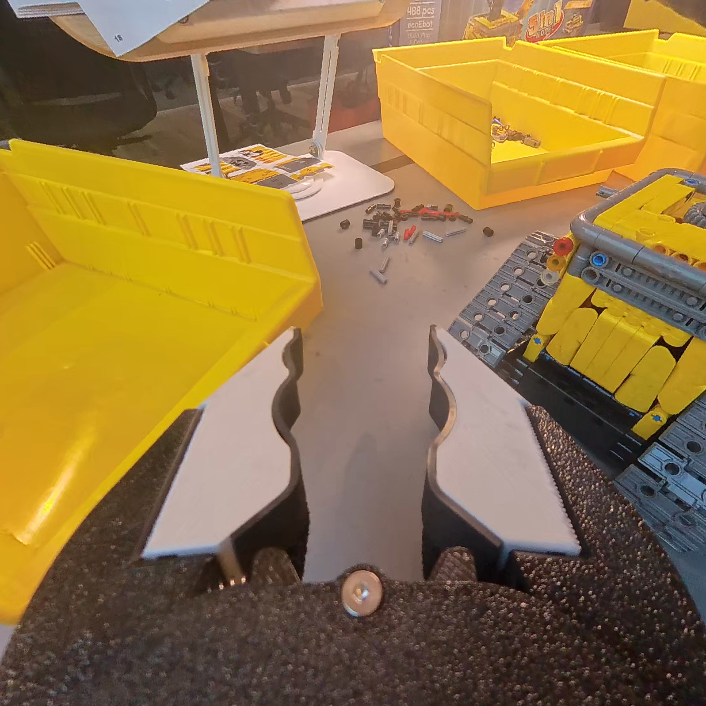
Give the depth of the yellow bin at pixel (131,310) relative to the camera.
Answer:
Close to 30.5 cm.
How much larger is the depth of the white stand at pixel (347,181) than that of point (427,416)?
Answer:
Something like 23.4 cm.
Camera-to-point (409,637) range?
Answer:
Roughly 4.5 cm from the viewpoint.
